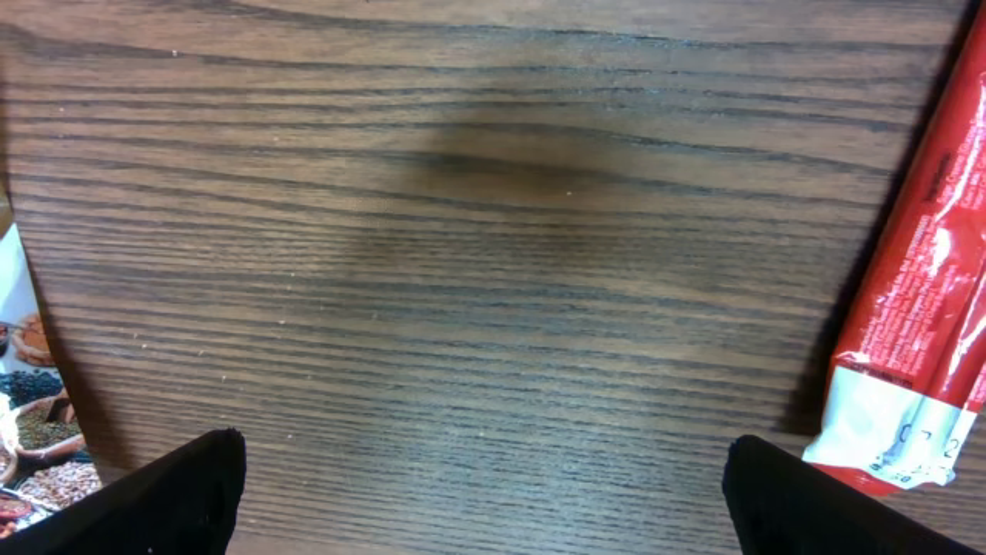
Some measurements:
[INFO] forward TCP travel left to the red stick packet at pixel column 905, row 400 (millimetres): 18
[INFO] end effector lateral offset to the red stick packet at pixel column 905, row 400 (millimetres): 93 right
